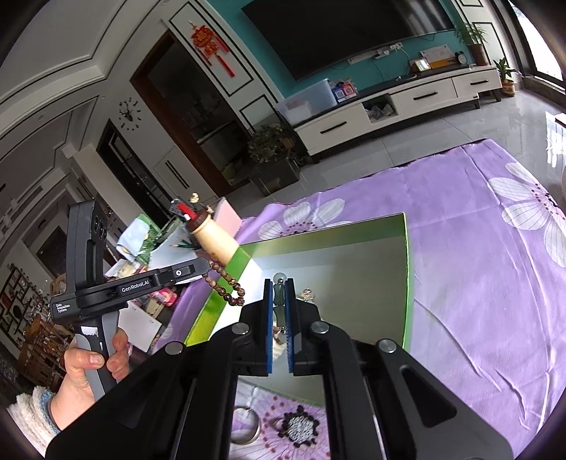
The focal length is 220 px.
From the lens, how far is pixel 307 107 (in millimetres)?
1540

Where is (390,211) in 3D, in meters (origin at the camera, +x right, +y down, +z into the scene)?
(0.186, -0.032, 0.335)

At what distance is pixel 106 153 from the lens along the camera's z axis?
2.87 metres

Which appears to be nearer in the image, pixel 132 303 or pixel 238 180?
pixel 132 303

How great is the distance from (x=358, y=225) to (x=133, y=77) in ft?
10.27

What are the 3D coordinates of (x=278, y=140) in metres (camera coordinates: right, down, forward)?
(-0.010, -0.808, 1.856)

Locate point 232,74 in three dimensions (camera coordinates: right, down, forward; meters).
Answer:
(-0.448, -1.477, 1.650)

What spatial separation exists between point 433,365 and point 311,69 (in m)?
2.01

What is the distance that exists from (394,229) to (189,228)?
15.64 inches

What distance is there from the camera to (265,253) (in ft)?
1.20

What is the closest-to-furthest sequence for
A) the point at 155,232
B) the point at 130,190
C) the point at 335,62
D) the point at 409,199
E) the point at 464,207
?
the point at 464,207, the point at 409,199, the point at 155,232, the point at 335,62, the point at 130,190

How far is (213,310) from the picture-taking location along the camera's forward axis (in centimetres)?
31.1

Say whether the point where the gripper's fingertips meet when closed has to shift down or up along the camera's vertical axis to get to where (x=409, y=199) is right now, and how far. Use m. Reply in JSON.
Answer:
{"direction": "up", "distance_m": 0.088}

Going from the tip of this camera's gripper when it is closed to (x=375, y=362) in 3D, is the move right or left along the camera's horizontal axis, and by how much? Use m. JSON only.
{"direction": "right", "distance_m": 0.034}

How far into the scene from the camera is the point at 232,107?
189.5 centimetres

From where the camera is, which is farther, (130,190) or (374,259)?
(130,190)

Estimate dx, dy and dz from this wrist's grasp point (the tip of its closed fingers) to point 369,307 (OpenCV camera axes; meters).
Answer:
(0.106, 0.056, 0.105)

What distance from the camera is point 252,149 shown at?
1922 millimetres

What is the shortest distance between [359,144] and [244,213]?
120.2 cm

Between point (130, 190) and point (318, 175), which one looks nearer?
point (318, 175)

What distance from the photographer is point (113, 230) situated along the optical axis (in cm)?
332.0

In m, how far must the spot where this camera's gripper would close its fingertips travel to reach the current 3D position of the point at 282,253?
0.22

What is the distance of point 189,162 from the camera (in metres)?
2.49

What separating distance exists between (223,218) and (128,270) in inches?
16.21

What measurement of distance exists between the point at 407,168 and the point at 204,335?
484 mm

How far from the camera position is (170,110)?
2.24 metres

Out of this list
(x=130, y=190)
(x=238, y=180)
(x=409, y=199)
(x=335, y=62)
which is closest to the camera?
(x=409, y=199)
